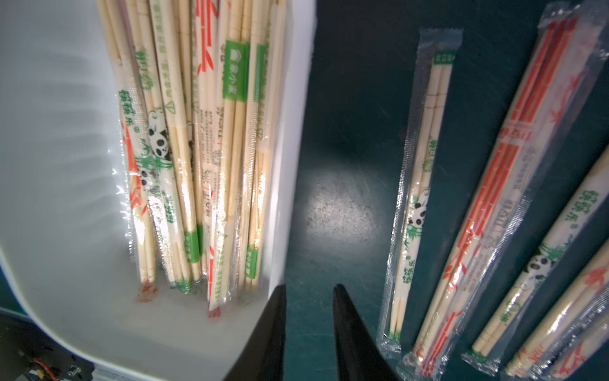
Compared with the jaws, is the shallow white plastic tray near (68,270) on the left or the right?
left
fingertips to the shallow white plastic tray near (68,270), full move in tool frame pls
16.4 cm left / 2.9 cm down / 4.3 cm forward
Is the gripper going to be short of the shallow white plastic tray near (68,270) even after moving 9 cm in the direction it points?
nope
